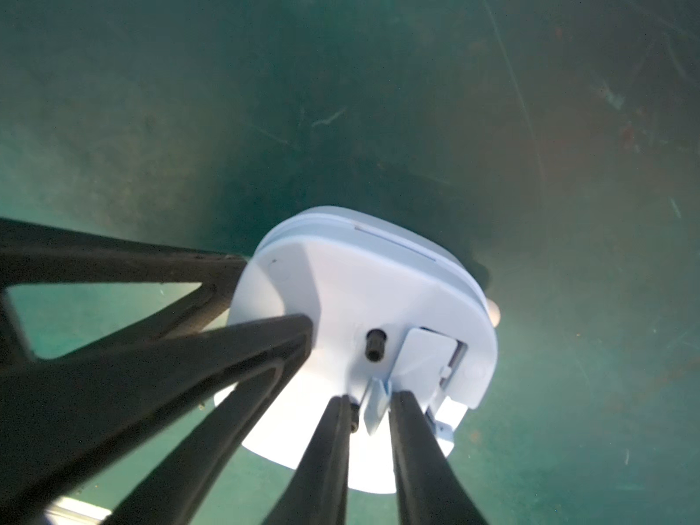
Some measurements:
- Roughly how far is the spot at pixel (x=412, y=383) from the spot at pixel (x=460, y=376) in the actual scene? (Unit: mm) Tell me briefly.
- ~16 millimeters
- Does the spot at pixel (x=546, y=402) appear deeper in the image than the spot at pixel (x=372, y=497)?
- no
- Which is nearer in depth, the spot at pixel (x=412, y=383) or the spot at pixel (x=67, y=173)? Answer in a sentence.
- The spot at pixel (x=412, y=383) is nearer the lens.
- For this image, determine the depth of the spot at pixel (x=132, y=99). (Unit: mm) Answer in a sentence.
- The spot at pixel (x=132, y=99) sits about 119 millimeters away.
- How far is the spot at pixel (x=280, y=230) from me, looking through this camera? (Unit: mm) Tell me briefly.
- Roughly 93 millimeters from the viewpoint.
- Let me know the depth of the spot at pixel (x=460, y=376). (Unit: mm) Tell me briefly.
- About 97 millimeters from the camera.
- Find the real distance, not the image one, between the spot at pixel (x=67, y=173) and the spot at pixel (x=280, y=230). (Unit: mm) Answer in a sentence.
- It comes to 110 millimeters.
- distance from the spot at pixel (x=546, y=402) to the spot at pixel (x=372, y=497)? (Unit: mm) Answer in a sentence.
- I'd say 109 millimeters.
